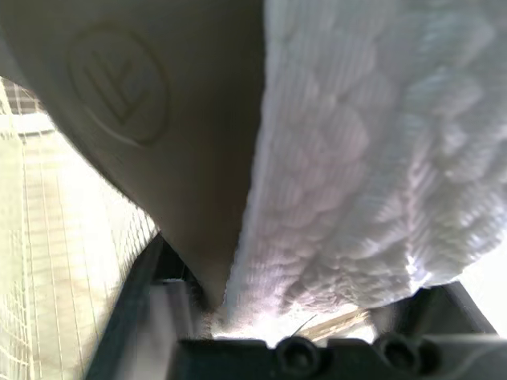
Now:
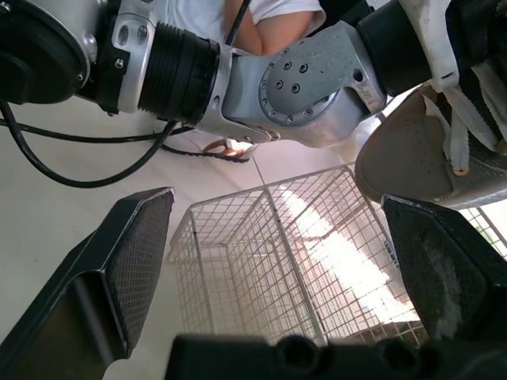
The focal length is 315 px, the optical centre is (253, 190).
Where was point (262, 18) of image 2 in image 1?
out of view
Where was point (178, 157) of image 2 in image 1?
out of view
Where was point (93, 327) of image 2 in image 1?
on the gripper
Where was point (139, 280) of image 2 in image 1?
on the gripper
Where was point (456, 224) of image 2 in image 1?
on the gripper
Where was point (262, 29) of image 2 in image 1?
out of view
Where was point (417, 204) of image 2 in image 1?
on the gripper
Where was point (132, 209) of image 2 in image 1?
on the gripper
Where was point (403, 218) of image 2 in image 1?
on the gripper
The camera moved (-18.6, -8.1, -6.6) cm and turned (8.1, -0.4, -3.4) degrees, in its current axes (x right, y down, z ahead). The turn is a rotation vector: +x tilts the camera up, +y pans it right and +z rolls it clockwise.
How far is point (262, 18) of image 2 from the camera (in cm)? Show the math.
In image 1: out of view, so can't triangulate
Depth ≈ 88.9 cm
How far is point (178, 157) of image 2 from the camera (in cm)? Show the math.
In image 1: out of view, so can't triangulate
Depth ≈ 45.2 cm
